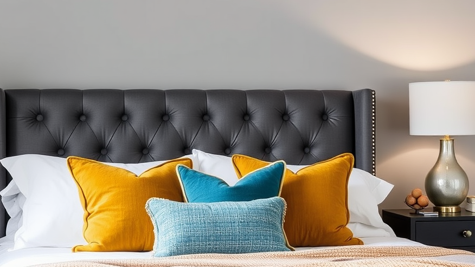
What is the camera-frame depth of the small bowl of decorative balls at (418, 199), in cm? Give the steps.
Edges: (411, 190), (427, 206)
Actual span across the line of sight: about 10.5 cm
Apparent span = sqrt((427 - 411)^2 + (206 - 190)^2) = 23 px
Focal length: about 720 px
Distance = focal length * actual span / apparent span = 720 * 10.5 / 23 = 328.7 cm
